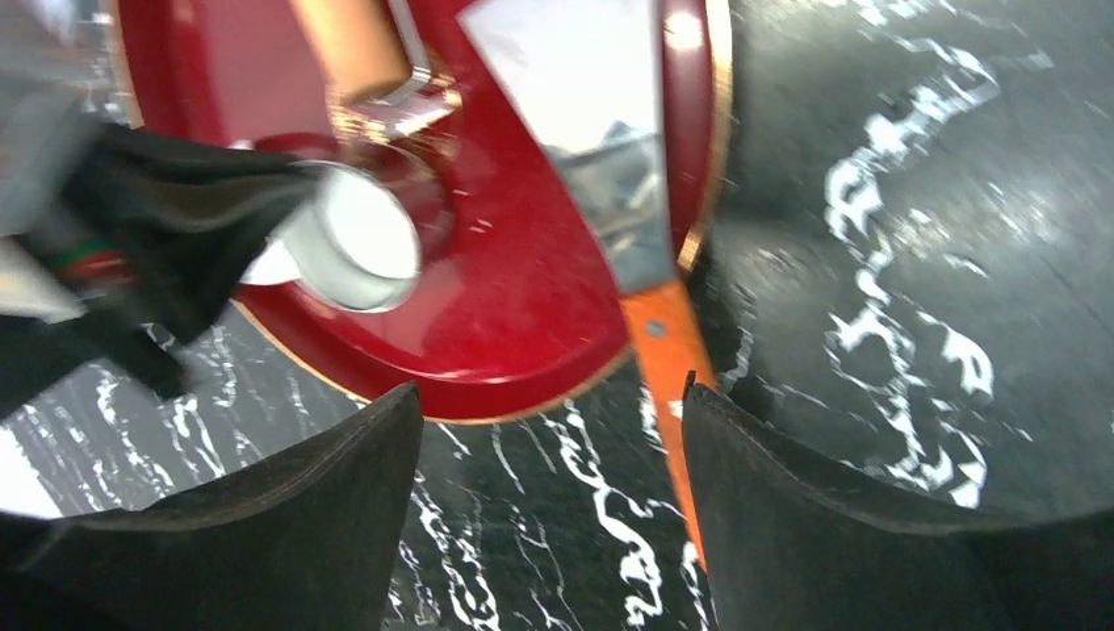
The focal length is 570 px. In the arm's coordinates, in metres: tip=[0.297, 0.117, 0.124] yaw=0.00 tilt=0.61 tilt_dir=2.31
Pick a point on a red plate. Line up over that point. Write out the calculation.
Red plate: pixel (505, 335)
Going straight down, the gripper lands at: (621, 290)
Offset right in the image ≈ -0.069 m
Offset up in the image ≈ -0.047 m
Image right, in the arm's axes = (cos(yaw), sin(yaw)) = (cos(0.00), sin(0.00)) = (1.000, 0.000)
Image up, in the arm's axes = (-sin(yaw), cos(yaw)) = (0.000, 1.000)
Move = offset right * image right + offset up * image up = -0.069 * (1.000, 0.000) + (-0.047) * (0.000, 1.000) = (-0.069, -0.047) m
Target = tip + move = (0.297, 0.117) + (-0.069, -0.047) = (0.228, 0.070) m
Length of the move = sqrt((-0.069)^2 + (-0.047)^2) = 0.083 m
Lined up already (within 0.02 m)? 0.083 >= 0.02, so no
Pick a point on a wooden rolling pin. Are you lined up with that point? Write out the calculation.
Wooden rolling pin: pixel (346, 25)
Going straight down, the gripper lands at: (621, 290)
Offset right in the image ≈ -0.117 m
Offset up in the image ≈ 0.091 m
Image right, in the arm's axes = (cos(yaw), sin(yaw)) = (cos(0.00), sin(0.00)) = (1.000, 0.000)
Image up, in the arm's axes = (-sin(yaw), cos(yaw)) = (0.000, 1.000)
Move = offset right * image right + offset up * image up = -0.117 * (1.000, 0.000) + 0.091 * (0.000, 1.000) = (-0.117, 0.091) m
Target = tip + move = (0.297, 0.117) + (-0.117, 0.091) = (0.180, 0.208) m
Length of the move = sqrt((-0.117)^2 + 0.091^2) = 0.148 m
Lined up (within 0.02 m)? 0.148 >= 0.02, so no
